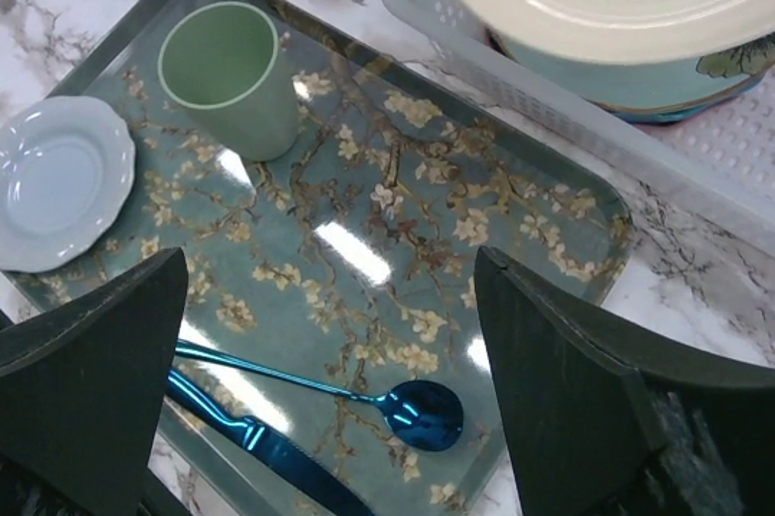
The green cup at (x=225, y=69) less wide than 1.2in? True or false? false
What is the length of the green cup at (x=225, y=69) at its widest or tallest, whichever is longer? 4.3in end to end.
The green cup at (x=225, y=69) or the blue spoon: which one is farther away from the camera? My answer is the green cup.
